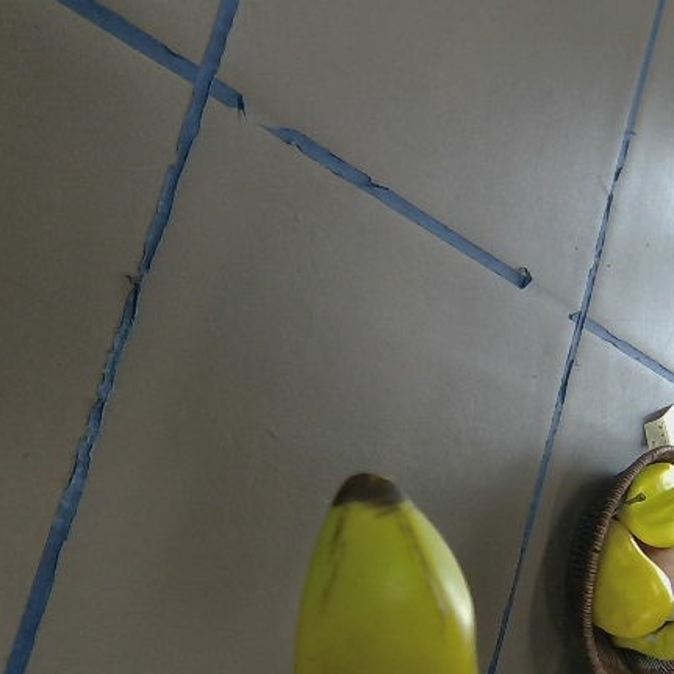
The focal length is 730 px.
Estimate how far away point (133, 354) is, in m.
0.363
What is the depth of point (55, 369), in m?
0.338
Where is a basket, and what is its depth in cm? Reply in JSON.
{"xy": [630, 671], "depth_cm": 67.3}
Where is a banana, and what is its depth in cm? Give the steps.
Pixel: (387, 621)
Edge pixels: (302, 605), (471, 605)
Size in pixels = 471 − 302 = 169 px
True size ≈ 3.4 cm
Distance = focal length × true size ÷ size in pixels = 730 × 3.4 ÷ 169 = 14.7 cm
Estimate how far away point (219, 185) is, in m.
0.385
